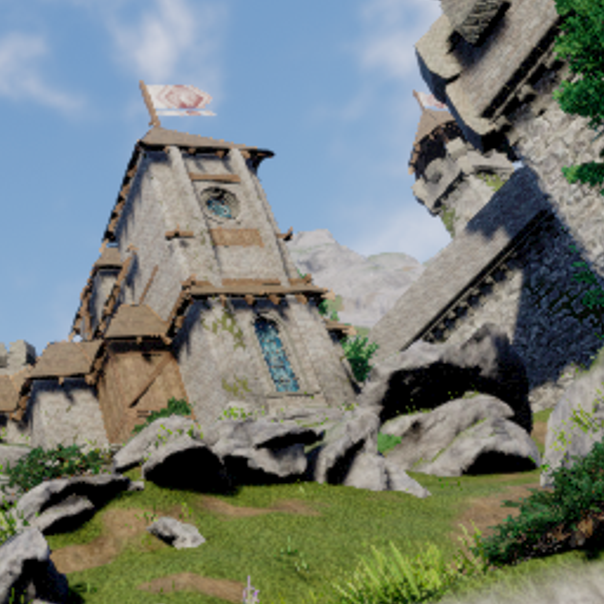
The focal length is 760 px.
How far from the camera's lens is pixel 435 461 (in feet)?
83.6

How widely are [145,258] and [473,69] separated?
18640mm

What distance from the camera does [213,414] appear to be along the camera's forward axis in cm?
3099

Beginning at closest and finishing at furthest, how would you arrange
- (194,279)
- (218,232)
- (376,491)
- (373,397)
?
(376,491) < (373,397) < (194,279) < (218,232)

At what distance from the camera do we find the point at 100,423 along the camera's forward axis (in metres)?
33.3

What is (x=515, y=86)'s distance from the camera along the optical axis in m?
22.6

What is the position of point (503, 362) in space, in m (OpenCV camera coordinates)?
(7.04, 2.42, 29.77)

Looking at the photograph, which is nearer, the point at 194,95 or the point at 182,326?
the point at 182,326

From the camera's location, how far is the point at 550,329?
38.5 m

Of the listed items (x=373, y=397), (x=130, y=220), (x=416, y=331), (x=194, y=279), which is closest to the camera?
(x=373, y=397)

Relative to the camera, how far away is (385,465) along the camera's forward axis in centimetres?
2078

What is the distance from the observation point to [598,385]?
2072cm

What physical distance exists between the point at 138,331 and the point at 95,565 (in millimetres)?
20500

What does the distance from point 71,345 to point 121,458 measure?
1983 centimetres

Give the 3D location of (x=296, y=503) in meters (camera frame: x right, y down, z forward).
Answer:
(-0.21, 4.89, 18.03)

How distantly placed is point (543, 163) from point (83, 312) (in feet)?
93.9

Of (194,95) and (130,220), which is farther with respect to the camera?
(194,95)

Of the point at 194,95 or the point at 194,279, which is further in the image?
the point at 194,95

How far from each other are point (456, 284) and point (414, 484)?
931 inches

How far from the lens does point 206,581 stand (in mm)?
12738

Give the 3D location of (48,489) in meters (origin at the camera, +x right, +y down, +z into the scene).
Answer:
(-5.34, 3.96, 14.89)

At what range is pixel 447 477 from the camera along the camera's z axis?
24640mm

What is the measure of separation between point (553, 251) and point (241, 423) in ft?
76.3
